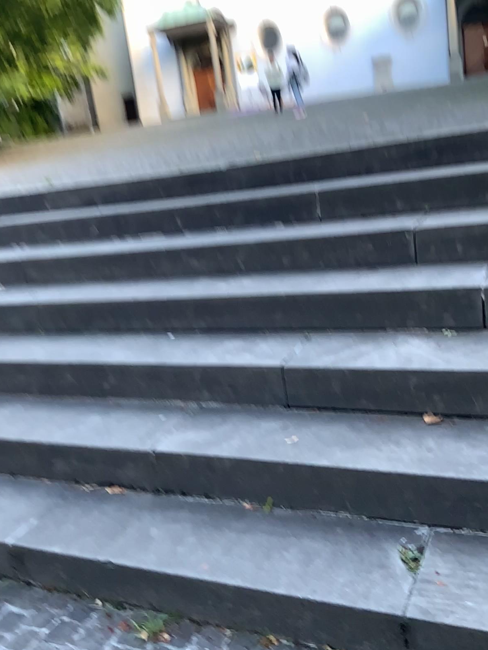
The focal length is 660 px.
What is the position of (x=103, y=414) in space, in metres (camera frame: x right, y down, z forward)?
(-0.48, 0.31, 2.27)

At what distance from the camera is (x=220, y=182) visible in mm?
3294

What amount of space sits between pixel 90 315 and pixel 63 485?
2.66ft

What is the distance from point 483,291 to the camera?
2133 mm

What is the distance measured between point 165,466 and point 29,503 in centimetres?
45

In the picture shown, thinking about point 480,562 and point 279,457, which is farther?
point 279,457

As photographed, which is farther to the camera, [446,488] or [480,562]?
[446,488]

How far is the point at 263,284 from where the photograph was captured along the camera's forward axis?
100 inches

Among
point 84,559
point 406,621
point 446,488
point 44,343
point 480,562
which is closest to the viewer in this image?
point 406,621

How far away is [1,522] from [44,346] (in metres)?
0.81

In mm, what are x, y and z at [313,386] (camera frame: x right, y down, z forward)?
(219, 194, 2093)

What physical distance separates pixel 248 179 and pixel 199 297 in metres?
0.90

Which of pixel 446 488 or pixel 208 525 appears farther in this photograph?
pixel 208 525

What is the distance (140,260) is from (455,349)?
5.02 ft

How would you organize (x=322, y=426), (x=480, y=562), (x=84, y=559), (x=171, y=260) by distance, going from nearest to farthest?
(x=480, y=562) → (x=84, y=559) → (x=322, y=426) → (x=171, y=260)

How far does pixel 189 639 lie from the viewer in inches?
62.7

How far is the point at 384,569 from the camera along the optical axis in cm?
154

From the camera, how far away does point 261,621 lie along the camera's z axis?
5.26 feet

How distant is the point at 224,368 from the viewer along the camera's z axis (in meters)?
2.23

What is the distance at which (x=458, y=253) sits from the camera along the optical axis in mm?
2345

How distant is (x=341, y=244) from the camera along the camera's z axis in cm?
260

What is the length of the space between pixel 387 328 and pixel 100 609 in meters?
1.22

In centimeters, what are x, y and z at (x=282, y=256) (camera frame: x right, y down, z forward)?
(16, -28, 266)
